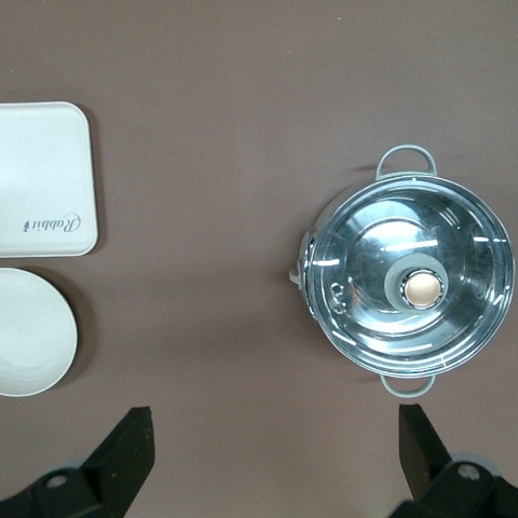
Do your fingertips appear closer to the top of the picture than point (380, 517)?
Yes.

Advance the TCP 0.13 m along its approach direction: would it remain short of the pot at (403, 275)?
Yes

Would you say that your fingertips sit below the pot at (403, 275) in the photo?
Yes.

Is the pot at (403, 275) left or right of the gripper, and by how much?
Should be 0.120 m to the right.

